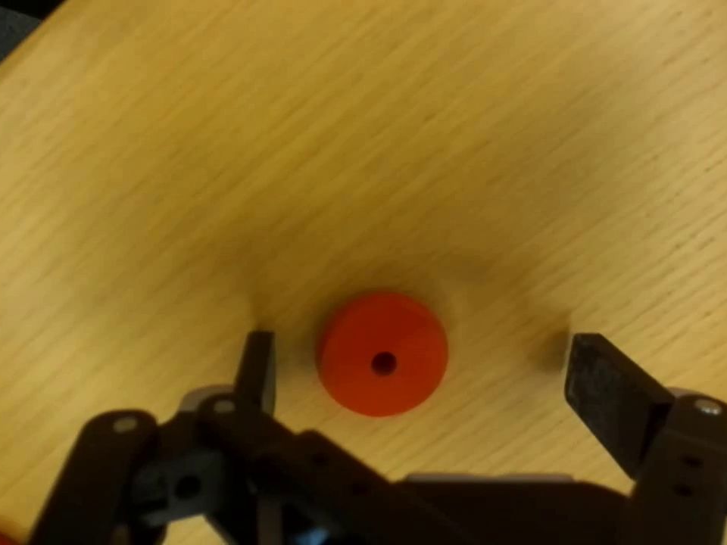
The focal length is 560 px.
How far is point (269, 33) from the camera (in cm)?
13.6
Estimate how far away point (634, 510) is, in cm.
7.8
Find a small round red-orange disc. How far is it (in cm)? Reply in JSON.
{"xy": [382, 350], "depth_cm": 15.4}
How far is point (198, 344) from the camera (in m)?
0.161
